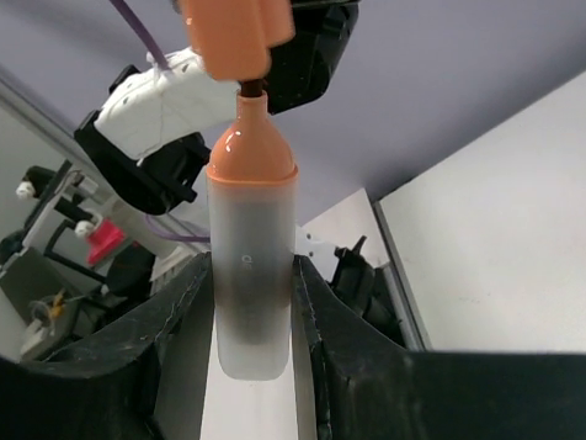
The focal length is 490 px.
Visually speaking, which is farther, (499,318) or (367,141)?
(367,141)

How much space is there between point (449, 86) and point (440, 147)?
0.109 m

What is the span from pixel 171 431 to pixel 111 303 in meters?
2.869

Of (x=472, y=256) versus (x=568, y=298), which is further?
(x=472, y=256)

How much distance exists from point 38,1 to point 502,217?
695 millimetres

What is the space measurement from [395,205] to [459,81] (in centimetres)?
21.9

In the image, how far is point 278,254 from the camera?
0.439 ft

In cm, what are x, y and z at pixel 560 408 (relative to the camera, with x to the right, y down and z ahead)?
(1.8, 1.3, 3.3)

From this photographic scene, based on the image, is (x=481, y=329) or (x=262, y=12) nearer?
(x=262, y=12)

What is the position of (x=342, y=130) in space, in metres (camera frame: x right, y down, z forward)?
(0.082, -0.149, 0.802)

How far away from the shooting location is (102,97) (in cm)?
72.2

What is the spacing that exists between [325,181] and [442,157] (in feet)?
0.677

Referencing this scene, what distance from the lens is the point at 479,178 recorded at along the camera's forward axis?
2.383 feet

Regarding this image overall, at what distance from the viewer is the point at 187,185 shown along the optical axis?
1.599ft

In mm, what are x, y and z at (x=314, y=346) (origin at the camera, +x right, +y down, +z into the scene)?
(3, 21, 81)

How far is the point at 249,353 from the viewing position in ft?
0.508

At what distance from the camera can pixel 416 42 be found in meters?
0.721

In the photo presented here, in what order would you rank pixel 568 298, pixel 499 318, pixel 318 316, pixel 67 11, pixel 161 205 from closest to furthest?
pixel 318 316 → pixel 161 205 → pixel 568 298 → pixel 499 318 → pixel 67 11

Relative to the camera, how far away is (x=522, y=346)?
53.4cm

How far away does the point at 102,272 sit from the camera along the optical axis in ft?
5.997

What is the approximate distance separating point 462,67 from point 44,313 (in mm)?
2479

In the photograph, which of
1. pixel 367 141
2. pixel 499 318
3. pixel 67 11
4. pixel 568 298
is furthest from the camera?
pixel 367 141

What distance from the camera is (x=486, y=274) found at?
0.619 meters
